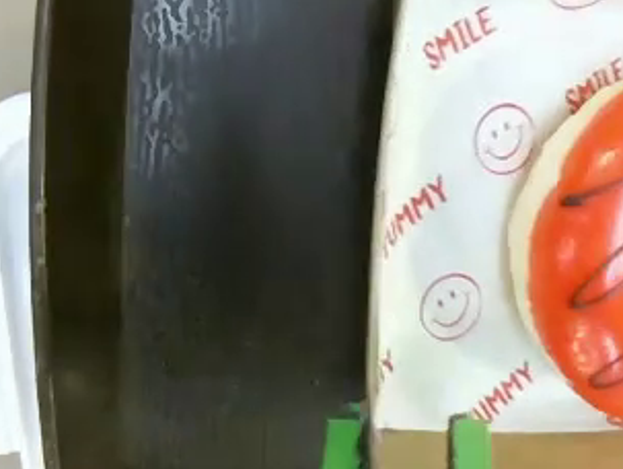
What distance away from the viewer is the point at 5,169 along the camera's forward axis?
334mm

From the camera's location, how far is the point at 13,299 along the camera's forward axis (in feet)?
1.152

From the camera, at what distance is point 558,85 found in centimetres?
17.4

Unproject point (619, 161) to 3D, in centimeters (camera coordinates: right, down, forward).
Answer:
(7.1, -1.8, 16.3)

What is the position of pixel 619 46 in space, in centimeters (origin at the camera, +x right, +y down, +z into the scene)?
(7.8, -4.9, 17.6)

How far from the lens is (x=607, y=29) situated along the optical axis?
0.574ft

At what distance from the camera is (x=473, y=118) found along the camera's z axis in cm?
18.2

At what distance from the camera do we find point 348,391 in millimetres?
208

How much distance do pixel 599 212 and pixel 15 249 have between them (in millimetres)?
283

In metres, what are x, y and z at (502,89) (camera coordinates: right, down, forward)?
(0.047, -0.036, 0.177)

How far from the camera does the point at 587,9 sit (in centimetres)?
17.4

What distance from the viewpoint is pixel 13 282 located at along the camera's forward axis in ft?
1.149

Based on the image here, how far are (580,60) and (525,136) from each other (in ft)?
0.079

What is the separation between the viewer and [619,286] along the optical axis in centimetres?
16.7
